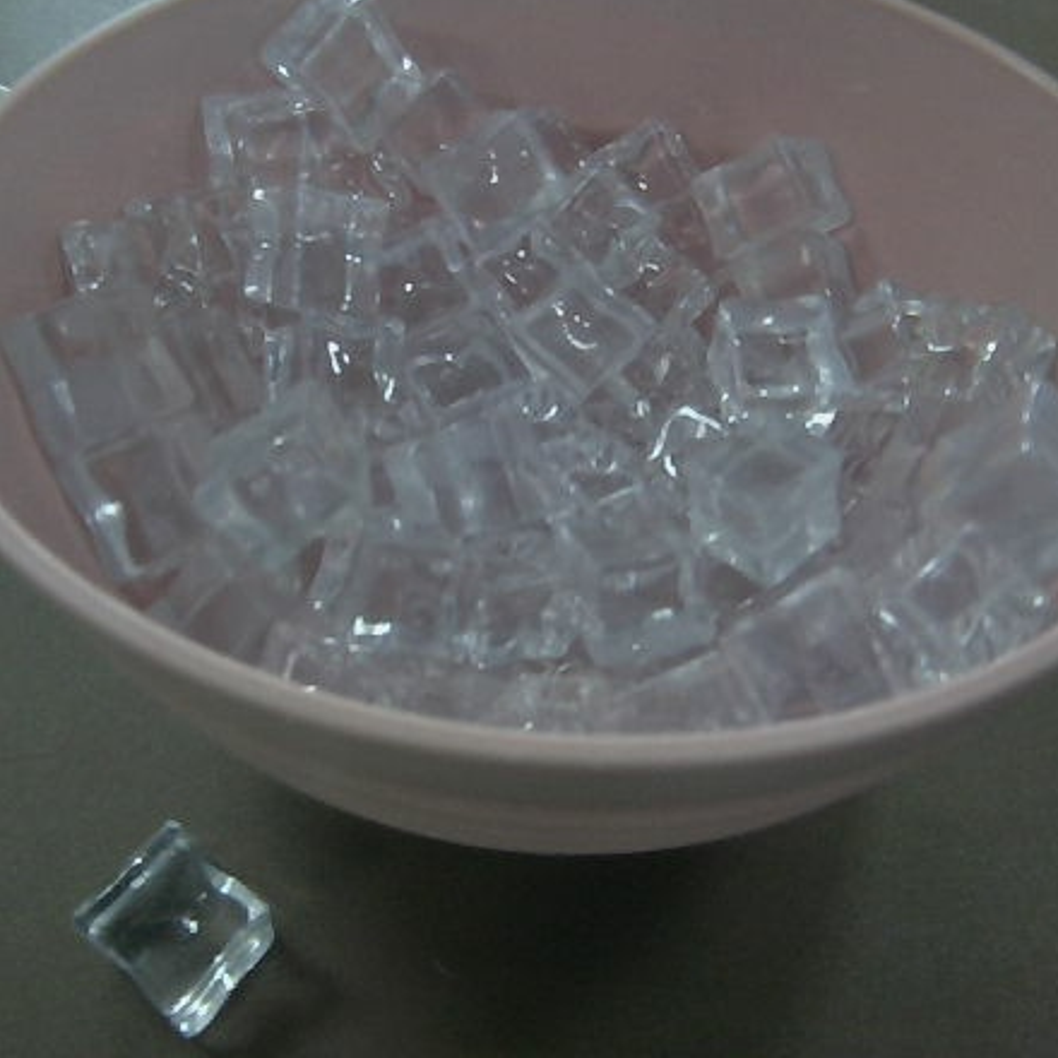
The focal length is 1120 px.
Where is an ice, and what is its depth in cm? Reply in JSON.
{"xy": [174, 919], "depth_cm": 19.4}
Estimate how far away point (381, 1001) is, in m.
0.19
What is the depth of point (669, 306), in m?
0.24
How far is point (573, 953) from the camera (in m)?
0.19
